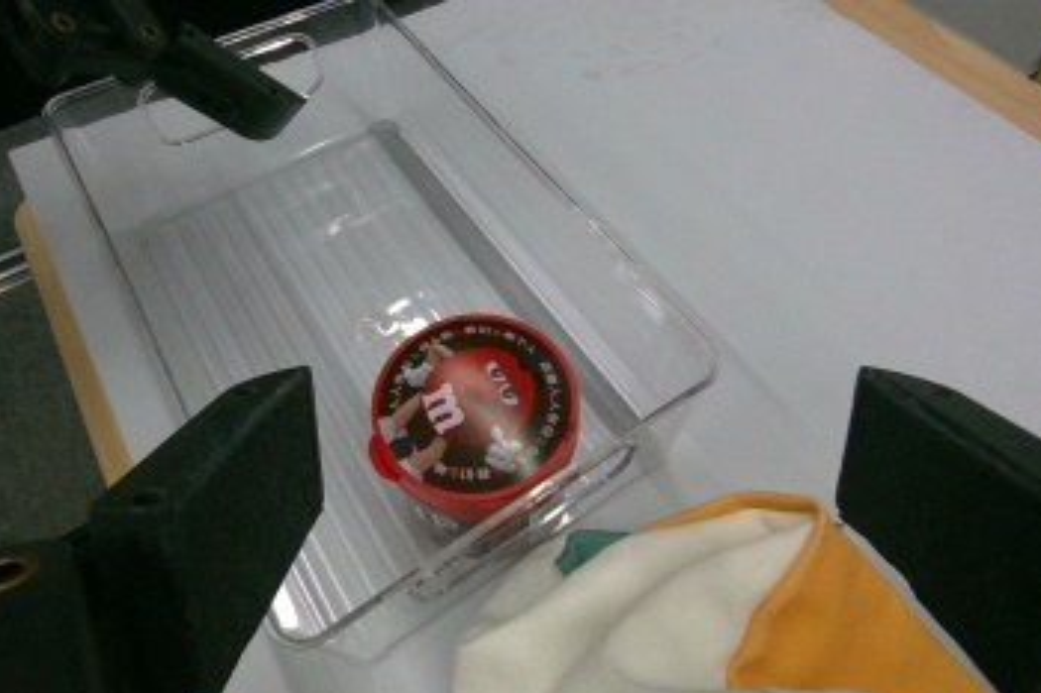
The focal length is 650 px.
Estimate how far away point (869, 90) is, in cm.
39.7
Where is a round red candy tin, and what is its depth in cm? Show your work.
Pixel: (477, 394)
Edge pixels: (382, 471), (560, 353)
Apparent size = sqrt((560 - 382)^2 + (471 - 353)^2) = 214 px
Physical size: about 6.6 cm
Depth = focal length * physical size / apparent size = 650 * 6.6 / 214 = 20.0 cm
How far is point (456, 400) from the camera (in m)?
0.196
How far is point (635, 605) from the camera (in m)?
0.176
